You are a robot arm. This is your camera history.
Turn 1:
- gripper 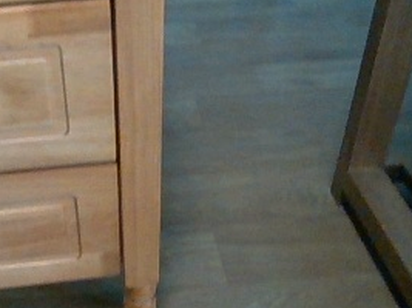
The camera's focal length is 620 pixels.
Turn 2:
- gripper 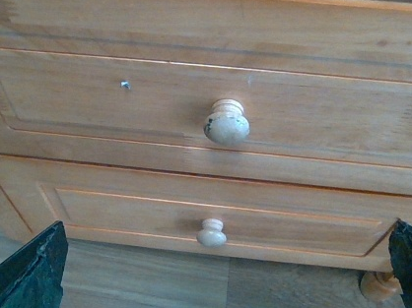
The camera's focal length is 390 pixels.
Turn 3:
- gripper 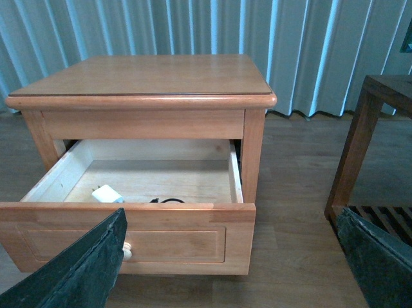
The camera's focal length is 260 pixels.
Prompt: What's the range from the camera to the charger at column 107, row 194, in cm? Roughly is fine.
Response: 50

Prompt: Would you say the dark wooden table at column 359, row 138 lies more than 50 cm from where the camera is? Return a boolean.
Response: true

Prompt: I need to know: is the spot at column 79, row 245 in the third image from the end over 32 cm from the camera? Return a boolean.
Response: true

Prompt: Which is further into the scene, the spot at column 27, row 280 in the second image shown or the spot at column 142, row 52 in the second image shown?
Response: spot at column 142, row 52 in the second image shown

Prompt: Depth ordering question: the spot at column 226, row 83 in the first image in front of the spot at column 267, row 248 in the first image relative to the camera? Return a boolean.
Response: false

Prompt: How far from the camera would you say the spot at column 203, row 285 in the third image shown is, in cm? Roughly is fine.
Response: 66

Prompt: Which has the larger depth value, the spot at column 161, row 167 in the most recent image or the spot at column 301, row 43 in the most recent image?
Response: spot at column 301, row 43 in the most recent image

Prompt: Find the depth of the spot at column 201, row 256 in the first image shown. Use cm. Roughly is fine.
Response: 79

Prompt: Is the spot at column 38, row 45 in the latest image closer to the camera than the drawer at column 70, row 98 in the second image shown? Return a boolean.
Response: false

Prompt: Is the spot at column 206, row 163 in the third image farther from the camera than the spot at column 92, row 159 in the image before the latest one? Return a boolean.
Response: true

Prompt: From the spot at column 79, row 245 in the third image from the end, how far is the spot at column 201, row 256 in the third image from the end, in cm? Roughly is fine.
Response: 24

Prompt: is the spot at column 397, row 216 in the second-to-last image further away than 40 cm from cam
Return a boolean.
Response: false

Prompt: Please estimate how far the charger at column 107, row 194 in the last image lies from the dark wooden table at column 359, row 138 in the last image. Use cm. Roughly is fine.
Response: 65

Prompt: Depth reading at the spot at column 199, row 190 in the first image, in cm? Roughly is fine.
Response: 89

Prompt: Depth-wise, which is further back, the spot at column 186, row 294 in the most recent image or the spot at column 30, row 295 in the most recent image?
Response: spot at column 186, row 294 in the most recent image

